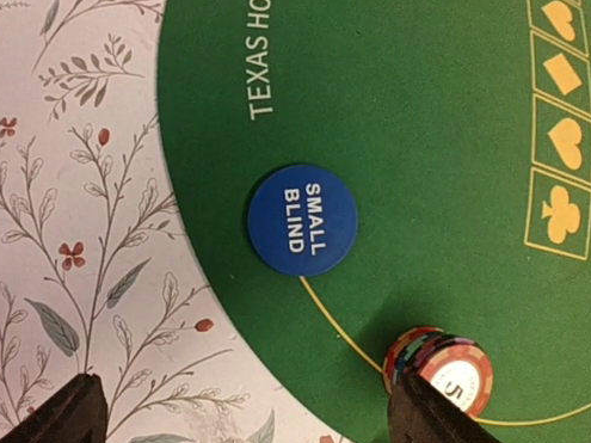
1. The blue disc near (302,210): how far in front of the fingers, along the direction the hand points?
9.2 cm.
2. Is the blue disc near (302,210) on the gripper's right or left side?
Should be right.
